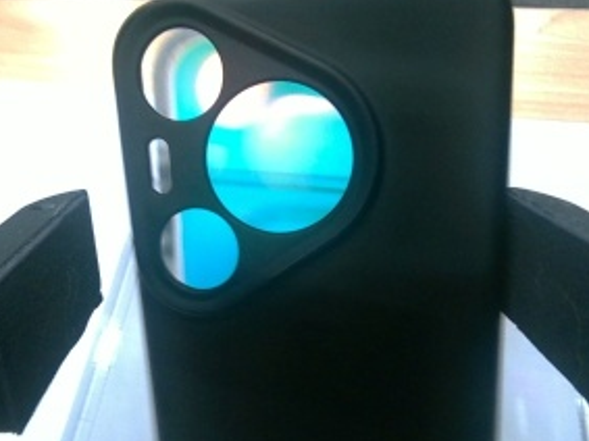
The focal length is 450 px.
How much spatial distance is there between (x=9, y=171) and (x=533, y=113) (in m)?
0.264

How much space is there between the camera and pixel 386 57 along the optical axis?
0.078m

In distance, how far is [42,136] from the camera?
0.222 m

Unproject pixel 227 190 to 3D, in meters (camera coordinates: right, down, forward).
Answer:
(-0.013, -0.006, 0.086)

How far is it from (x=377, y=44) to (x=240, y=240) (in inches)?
1.65

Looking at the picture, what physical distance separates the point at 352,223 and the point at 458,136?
25 millimetres

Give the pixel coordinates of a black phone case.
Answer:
(400, 127)

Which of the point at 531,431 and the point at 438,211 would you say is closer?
the point at 438,211

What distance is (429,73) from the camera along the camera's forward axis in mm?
87

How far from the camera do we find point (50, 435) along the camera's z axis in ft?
0.507

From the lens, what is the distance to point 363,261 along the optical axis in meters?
0.081

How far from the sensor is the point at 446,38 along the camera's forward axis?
87 millimetres

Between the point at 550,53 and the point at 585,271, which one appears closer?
the point at 585,271

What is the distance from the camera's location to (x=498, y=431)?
0.149 meters

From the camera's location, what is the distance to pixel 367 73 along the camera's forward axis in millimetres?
75

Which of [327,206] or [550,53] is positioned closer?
[327,206]

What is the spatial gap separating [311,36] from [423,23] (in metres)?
0.026

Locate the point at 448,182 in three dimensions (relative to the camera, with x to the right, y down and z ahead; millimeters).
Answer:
(27, -7, 82)
